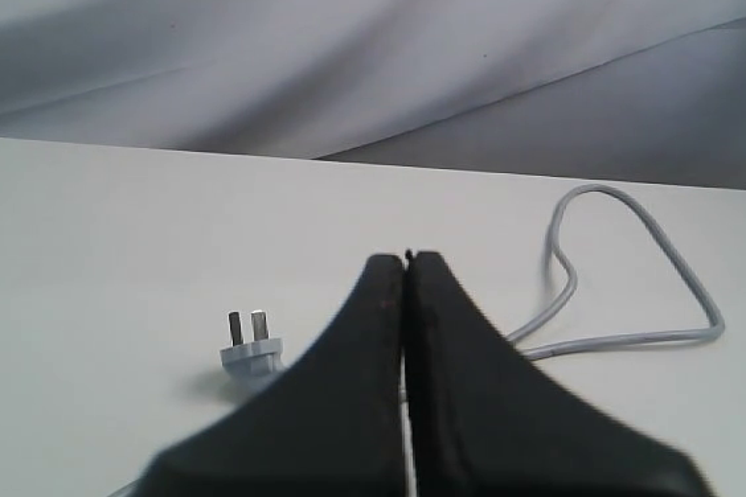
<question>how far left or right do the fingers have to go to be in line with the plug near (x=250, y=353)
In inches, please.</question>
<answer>left 3.5</answer>
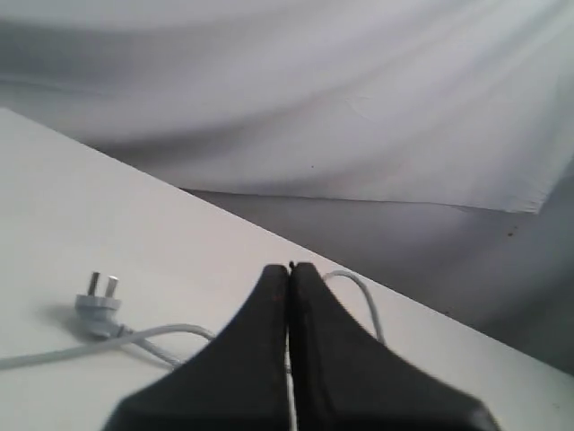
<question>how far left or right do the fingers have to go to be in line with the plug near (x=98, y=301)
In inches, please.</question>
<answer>left 6.1</answer>
